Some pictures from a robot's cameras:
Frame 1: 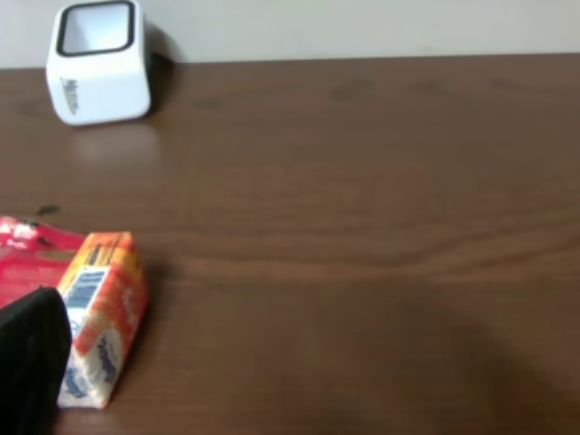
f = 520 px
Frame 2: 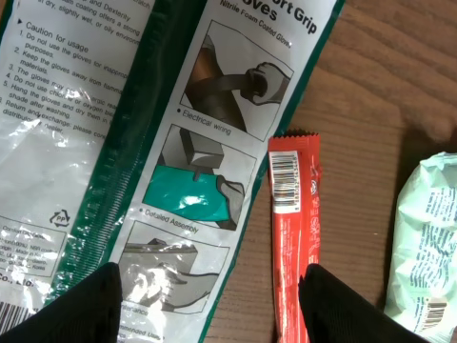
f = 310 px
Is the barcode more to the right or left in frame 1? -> left
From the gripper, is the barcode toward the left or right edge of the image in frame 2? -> right
